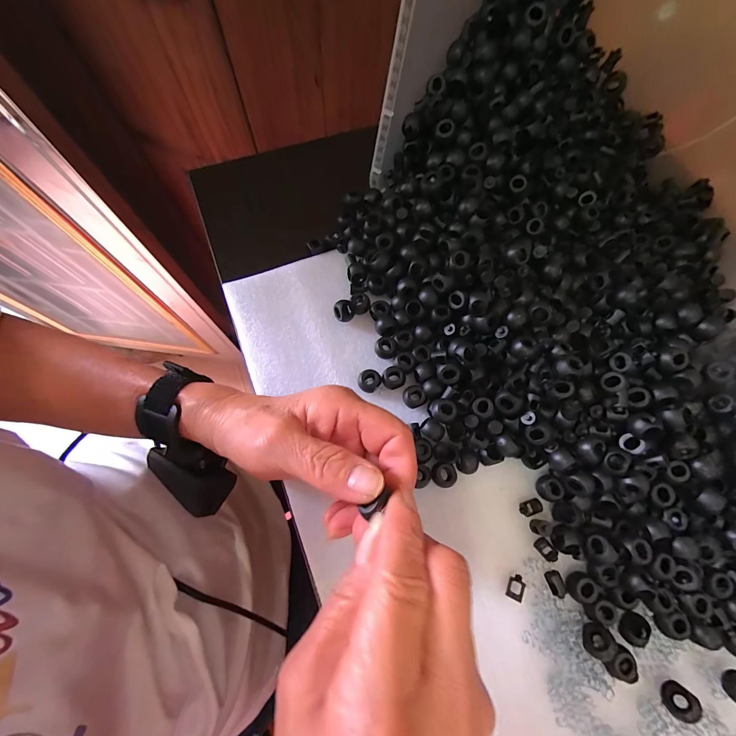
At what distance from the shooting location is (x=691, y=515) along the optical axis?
220mm

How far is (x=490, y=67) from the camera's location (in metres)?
0.257

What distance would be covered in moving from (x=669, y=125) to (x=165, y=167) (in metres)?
0.672

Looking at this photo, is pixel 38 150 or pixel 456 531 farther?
pixel 38 150

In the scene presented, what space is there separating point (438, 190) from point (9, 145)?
43.2 centimetres

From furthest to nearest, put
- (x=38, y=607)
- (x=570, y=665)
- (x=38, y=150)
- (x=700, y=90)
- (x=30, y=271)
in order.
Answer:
(x=30, y=271), (x=700, y=90), (x=38, y=150), (x=570, y=665), (x=38, y=607)

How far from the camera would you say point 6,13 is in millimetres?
312

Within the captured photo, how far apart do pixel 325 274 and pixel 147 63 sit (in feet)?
1.150

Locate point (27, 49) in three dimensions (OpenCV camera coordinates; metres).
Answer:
(-0.347, -0.325, 0.337)

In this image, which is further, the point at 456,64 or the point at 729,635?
the point at 456,64

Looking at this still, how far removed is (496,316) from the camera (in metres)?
0.241

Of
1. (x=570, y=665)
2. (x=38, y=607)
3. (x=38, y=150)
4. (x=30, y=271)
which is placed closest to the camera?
(x=38, y=607)

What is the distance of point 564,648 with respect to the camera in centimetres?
20.5

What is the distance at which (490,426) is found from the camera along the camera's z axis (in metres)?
0.229

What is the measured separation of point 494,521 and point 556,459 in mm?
60

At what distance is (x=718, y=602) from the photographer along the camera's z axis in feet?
0.704

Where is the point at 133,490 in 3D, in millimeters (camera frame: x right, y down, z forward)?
(-206, 108, 291)

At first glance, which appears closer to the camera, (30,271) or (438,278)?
(438,278)

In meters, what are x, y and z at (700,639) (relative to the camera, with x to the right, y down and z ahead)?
(0.205, 0.167, 0.204)

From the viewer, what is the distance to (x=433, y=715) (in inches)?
3.88

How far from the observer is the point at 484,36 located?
25.2 cm

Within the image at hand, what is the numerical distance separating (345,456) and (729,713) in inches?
11.19

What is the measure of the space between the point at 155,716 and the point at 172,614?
0.176 feet
